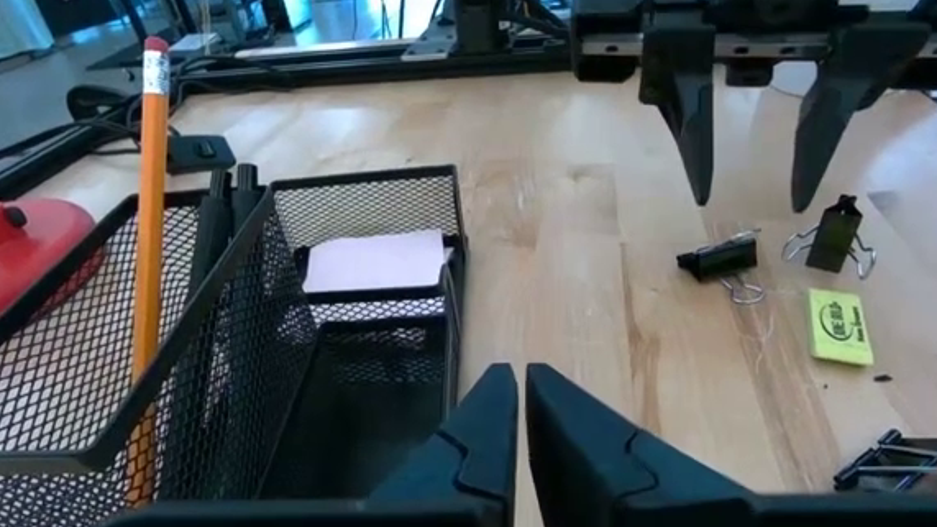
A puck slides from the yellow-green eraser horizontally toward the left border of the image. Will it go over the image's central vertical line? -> Yes
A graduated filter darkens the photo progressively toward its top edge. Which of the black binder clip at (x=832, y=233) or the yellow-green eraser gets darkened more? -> The black binder clip
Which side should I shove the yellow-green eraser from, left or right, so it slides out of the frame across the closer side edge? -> Left
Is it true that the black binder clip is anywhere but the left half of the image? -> Yes
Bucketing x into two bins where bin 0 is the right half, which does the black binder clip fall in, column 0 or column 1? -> Column 0
